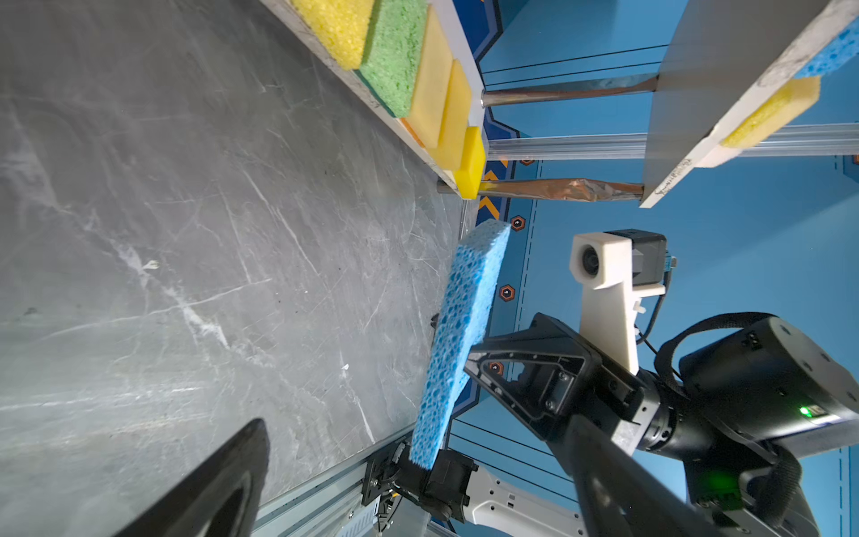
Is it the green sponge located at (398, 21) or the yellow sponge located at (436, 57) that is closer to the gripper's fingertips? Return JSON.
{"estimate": "green sponge"}

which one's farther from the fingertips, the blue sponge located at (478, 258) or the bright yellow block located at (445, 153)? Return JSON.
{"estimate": "bright yellow block"}

